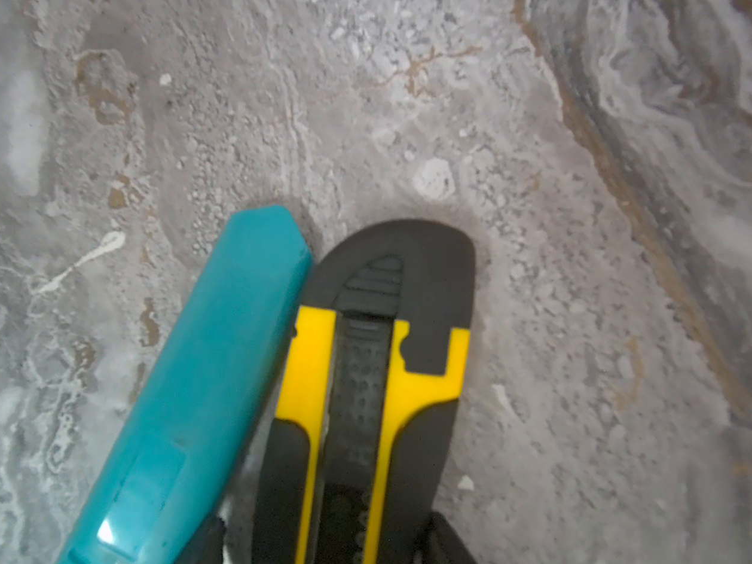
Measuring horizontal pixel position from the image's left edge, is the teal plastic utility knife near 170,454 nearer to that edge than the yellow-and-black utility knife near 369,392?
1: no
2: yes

2

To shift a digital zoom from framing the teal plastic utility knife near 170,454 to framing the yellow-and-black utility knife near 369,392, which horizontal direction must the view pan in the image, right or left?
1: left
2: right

2

